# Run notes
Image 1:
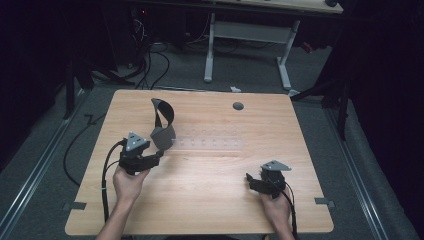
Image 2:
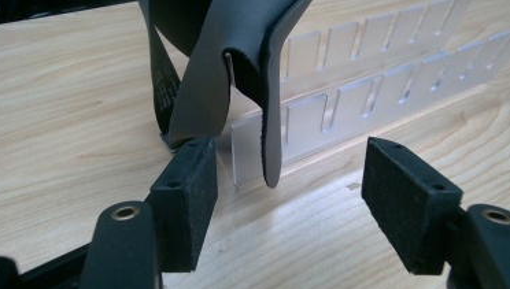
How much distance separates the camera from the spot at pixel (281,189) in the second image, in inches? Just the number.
9.9

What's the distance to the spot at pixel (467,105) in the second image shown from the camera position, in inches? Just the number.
12.9

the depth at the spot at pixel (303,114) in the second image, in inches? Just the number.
8.7

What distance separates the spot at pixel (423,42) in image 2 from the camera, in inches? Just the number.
14.2

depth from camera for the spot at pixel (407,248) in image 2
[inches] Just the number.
3.2

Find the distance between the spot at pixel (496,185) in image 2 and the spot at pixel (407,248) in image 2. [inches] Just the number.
9.9

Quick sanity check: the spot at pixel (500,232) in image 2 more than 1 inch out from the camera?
Yes

